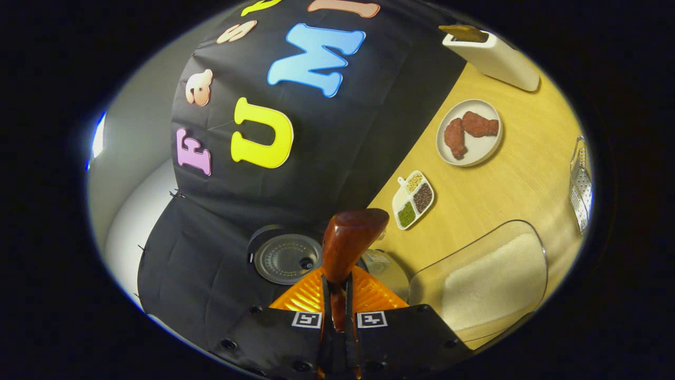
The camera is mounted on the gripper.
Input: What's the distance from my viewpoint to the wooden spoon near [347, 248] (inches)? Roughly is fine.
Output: Roughly 3 in
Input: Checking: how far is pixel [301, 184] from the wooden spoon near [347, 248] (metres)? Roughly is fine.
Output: Roughly 0.71 m
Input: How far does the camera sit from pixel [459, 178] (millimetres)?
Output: Roughly 336 mm
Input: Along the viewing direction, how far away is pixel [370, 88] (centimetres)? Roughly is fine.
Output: Roughly 49 cm
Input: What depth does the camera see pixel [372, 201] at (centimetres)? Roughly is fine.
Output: Roughly 80 cm
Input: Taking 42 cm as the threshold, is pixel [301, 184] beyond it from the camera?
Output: Yep
